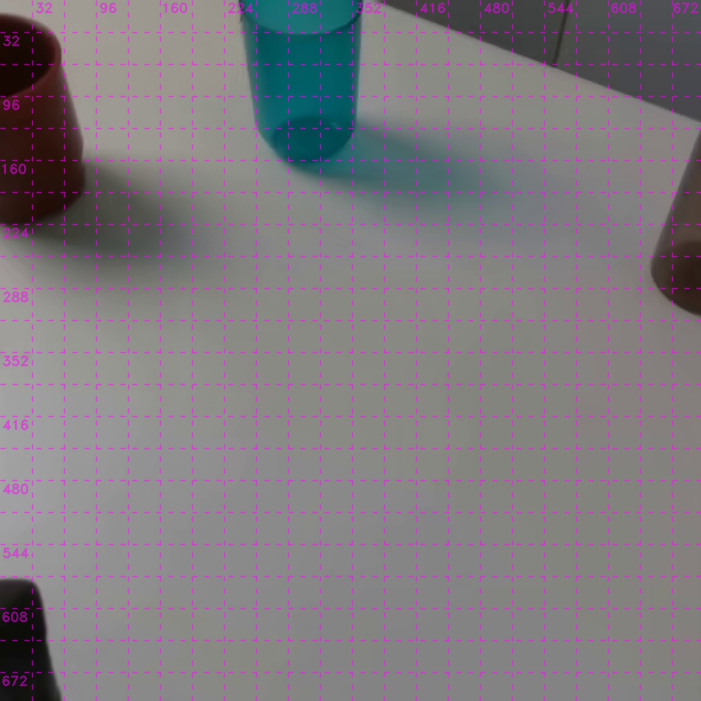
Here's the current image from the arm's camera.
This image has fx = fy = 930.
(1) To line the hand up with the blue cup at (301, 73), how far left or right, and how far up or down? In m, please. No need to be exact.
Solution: left by 0.03, up by 0.02
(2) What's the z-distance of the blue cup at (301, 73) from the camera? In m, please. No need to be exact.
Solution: 0.52
